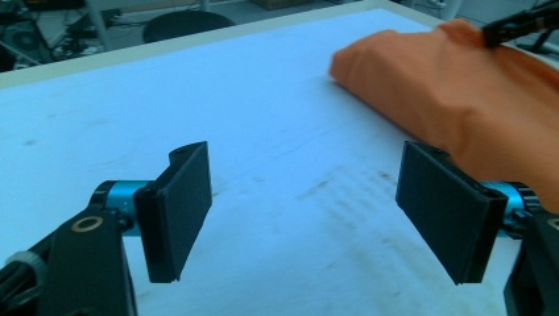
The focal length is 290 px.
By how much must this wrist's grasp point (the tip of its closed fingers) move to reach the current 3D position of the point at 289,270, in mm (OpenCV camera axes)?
(-4, 61, 48)

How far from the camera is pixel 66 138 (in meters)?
0.219

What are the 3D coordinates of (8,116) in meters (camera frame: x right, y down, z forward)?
(-0.221, -0.034, 0.232)

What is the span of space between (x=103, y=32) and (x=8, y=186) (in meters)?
1.556

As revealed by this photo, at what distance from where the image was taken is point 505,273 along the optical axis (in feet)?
0.547

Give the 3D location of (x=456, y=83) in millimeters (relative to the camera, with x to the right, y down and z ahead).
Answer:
(149, -63, 240)

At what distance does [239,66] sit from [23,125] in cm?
19.8

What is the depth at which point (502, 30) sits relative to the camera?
0.291 m

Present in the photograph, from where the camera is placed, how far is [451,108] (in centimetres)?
20.1

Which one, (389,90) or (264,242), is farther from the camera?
(389,90)

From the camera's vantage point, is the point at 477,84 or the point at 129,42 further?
the point at 129,42

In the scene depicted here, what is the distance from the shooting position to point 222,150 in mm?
222

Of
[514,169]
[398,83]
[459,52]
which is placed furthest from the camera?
[459,52]

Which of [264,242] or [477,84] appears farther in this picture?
[477,84]

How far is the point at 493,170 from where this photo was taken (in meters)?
0.191

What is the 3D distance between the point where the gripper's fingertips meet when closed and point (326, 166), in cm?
10.9

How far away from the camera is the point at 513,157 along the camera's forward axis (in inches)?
7.15

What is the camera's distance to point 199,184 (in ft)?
0.314

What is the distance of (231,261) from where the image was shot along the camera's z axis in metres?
0.161

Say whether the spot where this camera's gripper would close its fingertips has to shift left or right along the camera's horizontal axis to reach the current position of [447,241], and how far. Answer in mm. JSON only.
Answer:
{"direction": "right", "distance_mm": 39}

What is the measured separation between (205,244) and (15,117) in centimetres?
20.2

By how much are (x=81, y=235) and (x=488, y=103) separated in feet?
0.859

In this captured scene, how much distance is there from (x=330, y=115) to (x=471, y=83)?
0.125m

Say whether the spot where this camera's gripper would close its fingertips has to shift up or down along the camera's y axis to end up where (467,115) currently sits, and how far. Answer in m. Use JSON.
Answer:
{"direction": "up", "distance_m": 0.032}

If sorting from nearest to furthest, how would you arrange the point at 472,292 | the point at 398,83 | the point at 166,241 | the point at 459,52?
the point at 166,241, the point at 472,292, the point at 398,83, the point at 459,52

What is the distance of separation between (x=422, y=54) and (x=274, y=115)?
141 millimetres

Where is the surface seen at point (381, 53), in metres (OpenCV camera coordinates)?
(0.088, -0.091, 0.246)
